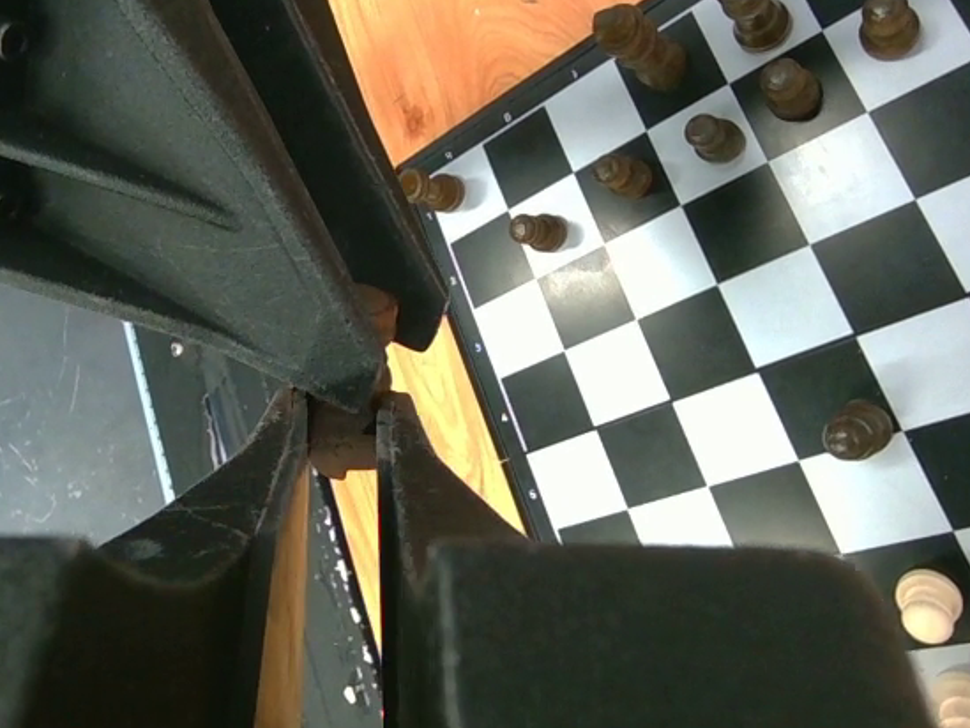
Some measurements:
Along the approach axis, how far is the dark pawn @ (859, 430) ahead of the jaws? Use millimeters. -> 36 mm more.
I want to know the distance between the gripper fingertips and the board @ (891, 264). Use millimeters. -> The gap is 191 mm.
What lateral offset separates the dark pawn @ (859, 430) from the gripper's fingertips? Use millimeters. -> Roughly 147 mm right for the dark pawn @ (859, 430).
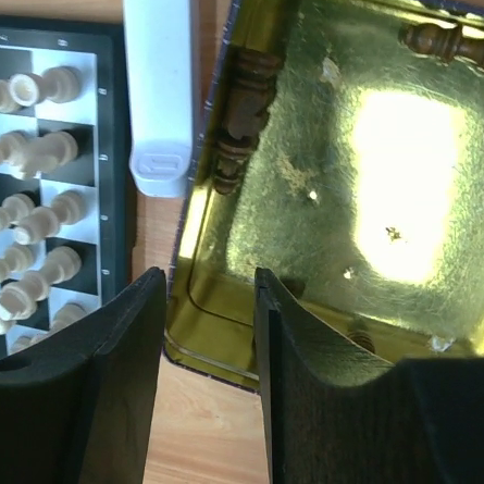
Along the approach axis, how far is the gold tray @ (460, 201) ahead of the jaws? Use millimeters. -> 62 mm more.
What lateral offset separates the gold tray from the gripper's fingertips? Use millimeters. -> Roughly 112 mm right for the gold tray.
